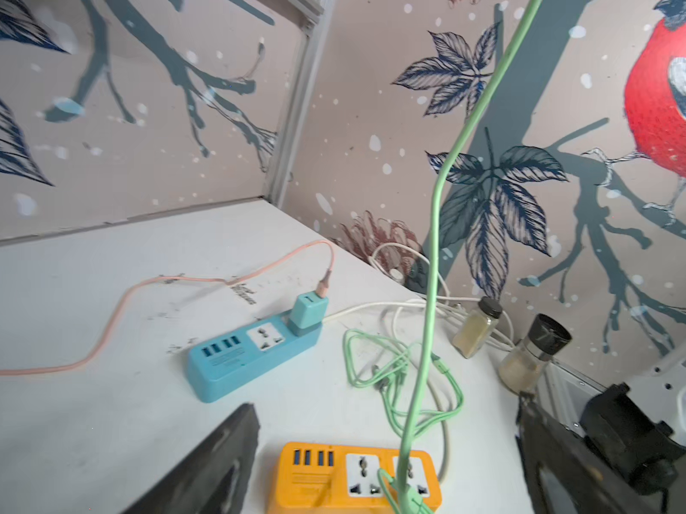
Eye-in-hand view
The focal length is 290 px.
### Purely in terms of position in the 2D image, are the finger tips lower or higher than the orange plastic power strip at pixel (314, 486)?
higher

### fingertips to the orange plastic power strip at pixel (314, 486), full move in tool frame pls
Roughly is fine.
left: 6 cm / down: 19 cm / forward: 7 cm

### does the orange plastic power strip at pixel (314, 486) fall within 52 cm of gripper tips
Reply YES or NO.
YES

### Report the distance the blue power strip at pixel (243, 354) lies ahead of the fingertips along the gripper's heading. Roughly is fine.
17 cm

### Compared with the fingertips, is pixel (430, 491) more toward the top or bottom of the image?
bottom

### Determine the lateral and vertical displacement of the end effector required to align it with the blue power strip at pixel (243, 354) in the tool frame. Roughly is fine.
left: 16 cm / down: 15 cm

